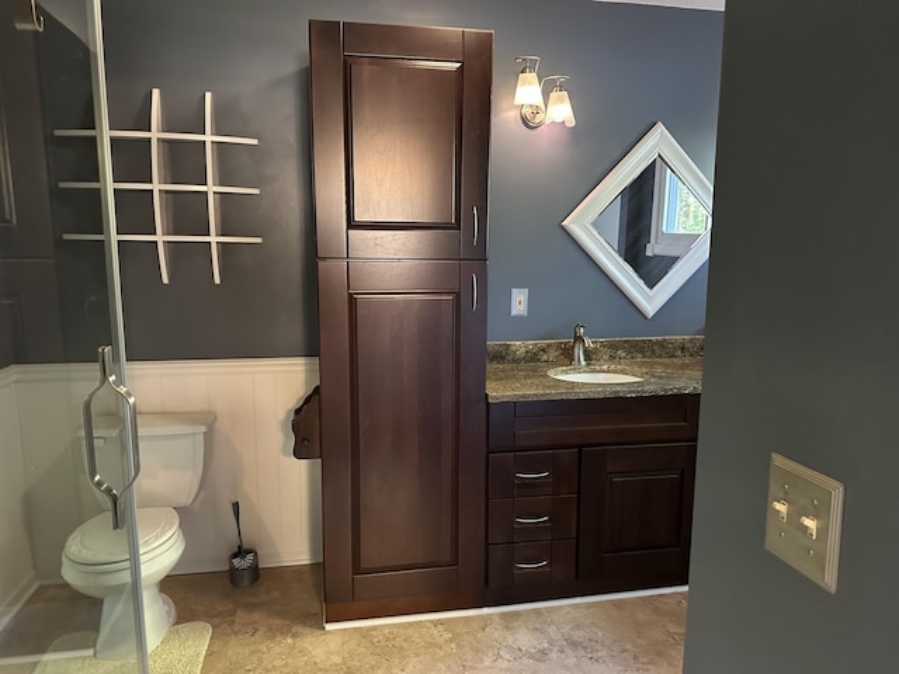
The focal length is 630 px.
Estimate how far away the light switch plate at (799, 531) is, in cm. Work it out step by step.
Opposite edges: (771, 453), (834, 593)
Physical span across the line of sight ~ 17.0 cm
Apparent span = sqrt((834 - 771)**2 + (593 - 453)**2) = 154 px
Depth = focal length * physical span / apparent span = 630 * 17.0 / 154 = 69.5 cm
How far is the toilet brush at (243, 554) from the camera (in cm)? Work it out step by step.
Opposite edges: (237, 500), (237, 587)
Physical span across the line of sight ~ 37.6 cm
Apparent span = 587 - 500 = 87 px
Depth = focal length * physical span / apparent span = 630 * 37.6 / 87 = 272.3 cm
